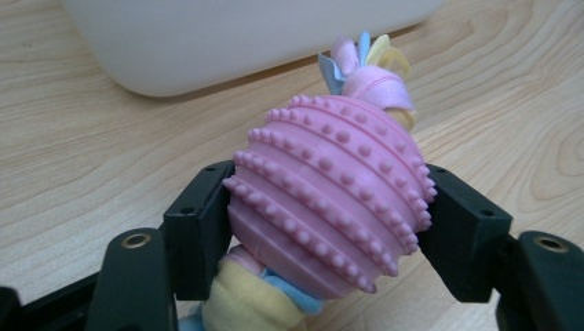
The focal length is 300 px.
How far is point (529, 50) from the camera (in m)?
0.238
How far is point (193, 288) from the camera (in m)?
0.072
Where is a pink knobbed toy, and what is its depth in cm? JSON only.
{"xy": [329, 185], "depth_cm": 6.9}
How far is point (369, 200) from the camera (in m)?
0.068
